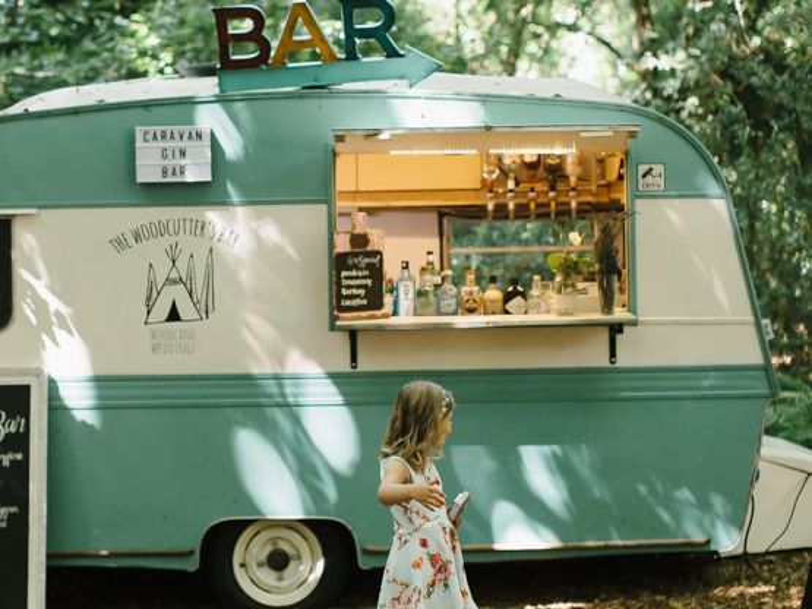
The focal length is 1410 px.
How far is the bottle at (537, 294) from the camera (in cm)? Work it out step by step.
Edges: (536, 274), (537, 314)
Actual span ≈ 21.0 cm
Apparent span = √((537 - 536)² + (314 - 274)²) = 40 px
Depth = focal length × actual span / apparent span = 1410 × 21.0 / 40 = 740.2 cm
